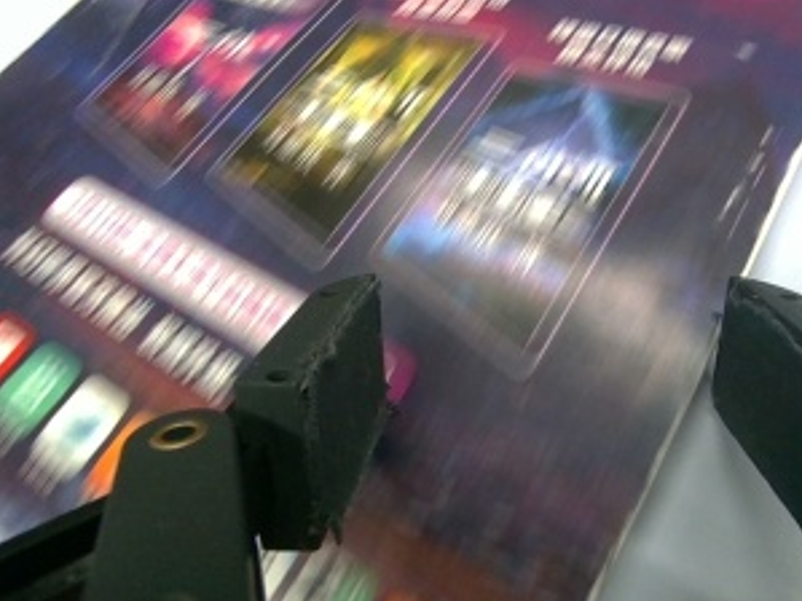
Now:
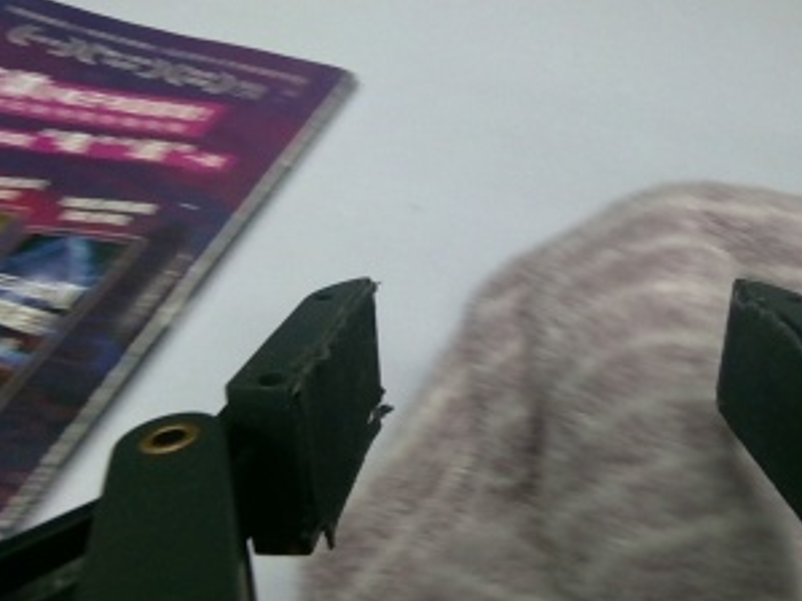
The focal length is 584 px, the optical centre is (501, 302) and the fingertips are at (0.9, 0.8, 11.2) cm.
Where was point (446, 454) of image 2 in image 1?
out of view
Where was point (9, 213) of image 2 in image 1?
[482, 43]
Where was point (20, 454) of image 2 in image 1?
[600, 438]
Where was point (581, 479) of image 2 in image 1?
out of view
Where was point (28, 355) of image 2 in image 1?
[563, 267]
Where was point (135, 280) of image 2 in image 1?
[694, 163]
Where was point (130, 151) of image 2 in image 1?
out of view
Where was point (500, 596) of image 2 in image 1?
out of view
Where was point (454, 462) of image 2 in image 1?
out of view
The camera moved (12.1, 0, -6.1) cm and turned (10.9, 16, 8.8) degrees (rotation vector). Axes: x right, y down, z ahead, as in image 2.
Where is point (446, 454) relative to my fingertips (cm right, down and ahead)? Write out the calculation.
In image 1: out of view, so can't triangulate
Depth ≈ 15.3 cm
Right of the camera = (x - centre x) · depth / focal length = (446 - 501) · 15.3 / 584 = -1.4 cm
Down from the camera = (y - centre y) · depth / focal length = (454 - 302) · 15.3 / 584 = 4.0 cm
From the fingertips = (right, down, depth) - fingertips = (-1.4, 4.0, 15.3) - (0.9, 0.8, 11.2) = (-2.3, 3.2, 4.1) cm
If I closed now, would that point be between the fingertips? no
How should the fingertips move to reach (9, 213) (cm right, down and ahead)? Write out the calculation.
In image 1: (482, 43)
Lens distortion: small
With the camera's turn undone = (482, 43) rotated by (-10.9, -16, -8.8) degrees = (288, 175)
Parallax in x = 288 - 9 = 279 px
Pixels from centre = 288 - 501 = -213 px
Depth = (focal length · move right - pixels from centre · move ahead) / parallax = (584 · 12.1 - (-213) · (-6.1)) / 279 = (7066.4 - 1299.3) / 279 = 5767.1 / 279 = 20.7 cm
Right of the camera ≈ -17.7 cm
Down from the camera ≈ -3.2 cm
From the fingertips = (right, down, depth) - fingertips = (-17.7, -3.2, 20.7) - (0.9, 0.8, 11.2) = (-18.6, -4.0, 9.5) cm
If I closed now, would that point be between the fingertips? no
